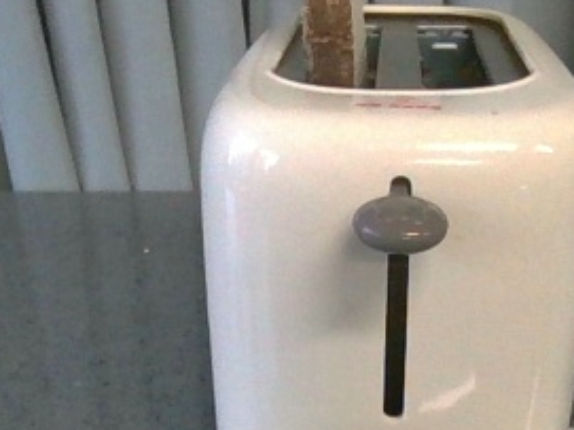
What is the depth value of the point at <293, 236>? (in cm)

23.7

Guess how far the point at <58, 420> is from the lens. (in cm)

37.7

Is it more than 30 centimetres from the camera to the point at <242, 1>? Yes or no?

Yes

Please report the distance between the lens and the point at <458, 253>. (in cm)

23.2

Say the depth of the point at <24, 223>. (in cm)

59.9

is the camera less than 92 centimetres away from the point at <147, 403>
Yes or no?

Yes

